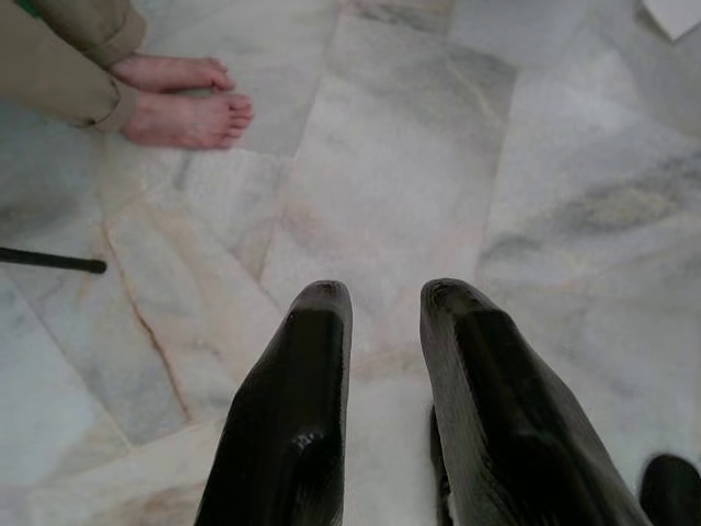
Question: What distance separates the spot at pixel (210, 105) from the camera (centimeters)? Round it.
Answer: The spot at pixel (210, 105) sits about 76 cm away.

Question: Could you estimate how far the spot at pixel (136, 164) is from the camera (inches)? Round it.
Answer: The camera is 32 in from the spot at pixel (136, 164).

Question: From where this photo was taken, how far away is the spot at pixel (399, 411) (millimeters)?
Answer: It's 640 mm away.

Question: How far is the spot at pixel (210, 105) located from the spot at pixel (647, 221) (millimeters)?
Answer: About 726 mm.

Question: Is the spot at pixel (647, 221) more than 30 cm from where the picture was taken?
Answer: Yes

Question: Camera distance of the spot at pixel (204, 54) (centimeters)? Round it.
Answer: I'd say 83 cm.

